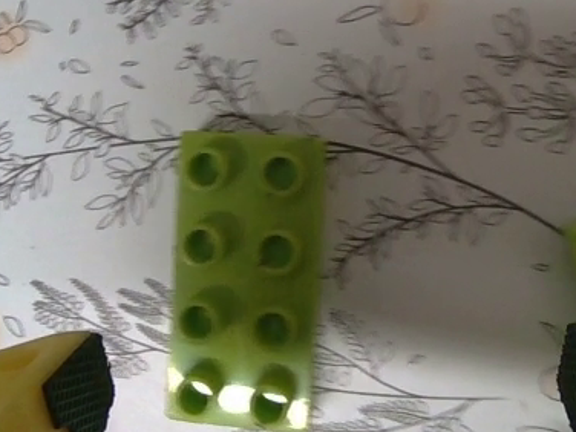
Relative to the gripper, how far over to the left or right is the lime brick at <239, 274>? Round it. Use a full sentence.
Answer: The TCP must translate sideways to align with the lime brick at <239, 274>, by 0.02 m to the left.
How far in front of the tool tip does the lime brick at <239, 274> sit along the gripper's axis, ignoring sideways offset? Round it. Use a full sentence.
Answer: For the fingertips to be even with the lime brick at <239, 274>, the arm must advance 0.03 m.
